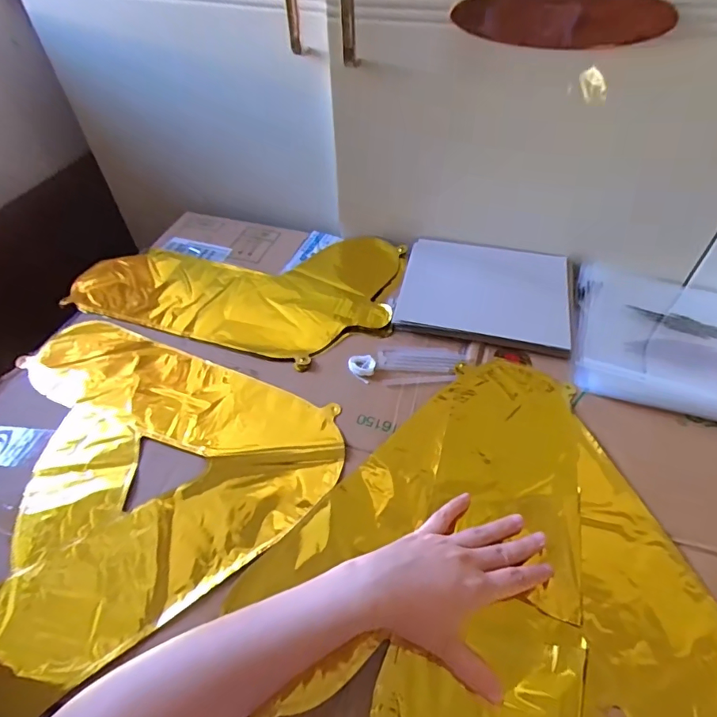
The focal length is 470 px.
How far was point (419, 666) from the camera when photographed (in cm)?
33.8

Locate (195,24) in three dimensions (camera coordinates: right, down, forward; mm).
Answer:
(-335, -688, 962)

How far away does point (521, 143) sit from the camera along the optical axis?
62.1 cm

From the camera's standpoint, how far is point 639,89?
57.9cm

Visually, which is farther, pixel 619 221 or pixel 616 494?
pixel 619 221

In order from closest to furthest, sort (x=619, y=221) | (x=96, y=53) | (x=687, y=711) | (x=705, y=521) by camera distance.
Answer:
(x=687, y=711) < (x=705, y=521) < (x=619, y=221) < (x=96, y=53)

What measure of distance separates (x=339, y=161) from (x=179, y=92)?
0.62m

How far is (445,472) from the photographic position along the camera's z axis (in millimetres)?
430

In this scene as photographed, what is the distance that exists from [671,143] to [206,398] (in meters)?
0.65

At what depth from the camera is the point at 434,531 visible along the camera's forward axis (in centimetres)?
38.5

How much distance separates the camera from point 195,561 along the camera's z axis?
38.9 centimetres

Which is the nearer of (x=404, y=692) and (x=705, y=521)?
(x=404, y=692)

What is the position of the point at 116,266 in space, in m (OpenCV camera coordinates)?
(-0.345, -0.131, 0.667)

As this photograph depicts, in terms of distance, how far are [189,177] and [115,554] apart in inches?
37.43

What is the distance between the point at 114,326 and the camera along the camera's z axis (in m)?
0.57

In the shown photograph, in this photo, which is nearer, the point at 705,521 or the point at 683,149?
the point at 705,521

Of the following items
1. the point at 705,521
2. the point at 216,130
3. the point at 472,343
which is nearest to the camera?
the point at 705,521

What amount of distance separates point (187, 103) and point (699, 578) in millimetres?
1179

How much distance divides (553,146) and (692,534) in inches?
19.18

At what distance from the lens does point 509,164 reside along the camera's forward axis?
0.63 meters

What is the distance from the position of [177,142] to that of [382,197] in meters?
0.66

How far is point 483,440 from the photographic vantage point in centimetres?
44.8

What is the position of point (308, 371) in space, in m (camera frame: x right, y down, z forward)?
(-0.056, 0.014, 0.519)
